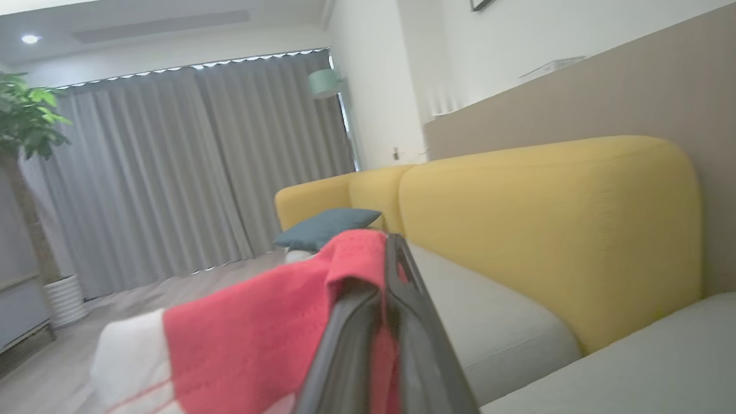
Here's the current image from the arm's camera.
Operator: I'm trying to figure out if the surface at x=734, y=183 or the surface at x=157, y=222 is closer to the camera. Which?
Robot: The surface at x=734, y=183
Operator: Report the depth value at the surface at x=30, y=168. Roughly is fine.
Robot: ~289 cm
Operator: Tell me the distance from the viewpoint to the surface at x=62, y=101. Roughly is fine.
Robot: ~308 cm
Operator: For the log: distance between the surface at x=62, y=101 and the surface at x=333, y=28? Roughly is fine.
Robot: ~274 cm
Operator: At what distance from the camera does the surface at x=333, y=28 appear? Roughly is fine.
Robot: ~330 cm
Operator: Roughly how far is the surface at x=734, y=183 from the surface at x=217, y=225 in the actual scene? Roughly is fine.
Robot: ~374 cm
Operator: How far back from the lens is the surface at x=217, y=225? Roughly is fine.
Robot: ~347 cm
